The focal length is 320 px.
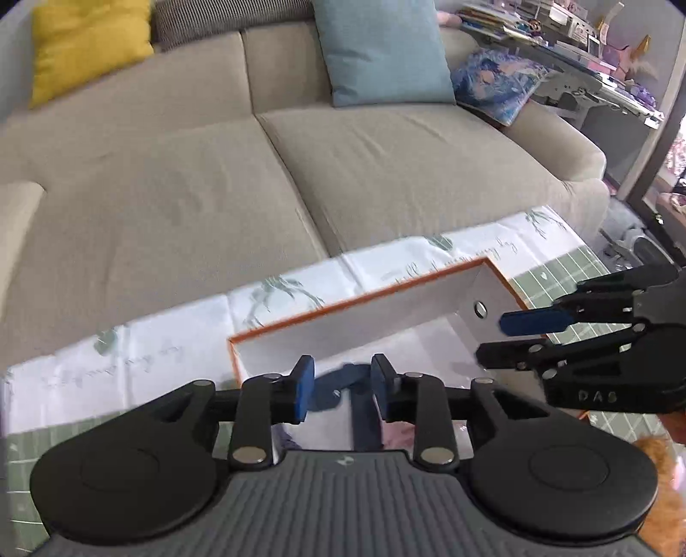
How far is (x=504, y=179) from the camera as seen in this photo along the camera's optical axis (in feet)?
2.142

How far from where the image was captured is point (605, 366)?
10.1 cm

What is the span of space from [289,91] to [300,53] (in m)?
0.129

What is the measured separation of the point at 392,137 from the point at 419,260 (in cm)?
37.8

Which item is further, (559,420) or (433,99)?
(433,99)

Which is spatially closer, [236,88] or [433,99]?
[236,88]

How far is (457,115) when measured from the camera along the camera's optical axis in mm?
842

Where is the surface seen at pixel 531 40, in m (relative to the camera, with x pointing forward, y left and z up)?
(0.796, -0.723, 0.945)

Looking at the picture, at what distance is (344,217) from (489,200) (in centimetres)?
31.5

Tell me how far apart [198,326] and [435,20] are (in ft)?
3.774

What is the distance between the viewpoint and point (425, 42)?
30.64 inches

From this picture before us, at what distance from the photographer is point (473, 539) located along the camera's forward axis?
0.035 meters

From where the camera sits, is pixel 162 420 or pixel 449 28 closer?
pixel 162 420

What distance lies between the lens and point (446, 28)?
909 mm

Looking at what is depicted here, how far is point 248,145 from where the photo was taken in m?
0.668

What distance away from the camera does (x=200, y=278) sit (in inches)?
17.14

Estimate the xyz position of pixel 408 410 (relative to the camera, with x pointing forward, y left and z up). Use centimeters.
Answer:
(9.5, -2.0, -4.0)

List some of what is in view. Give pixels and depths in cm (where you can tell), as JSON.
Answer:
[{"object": "yellow cushion", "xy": [85, 43]}, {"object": "light blue cushion", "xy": [383, 52], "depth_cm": 75.0}]
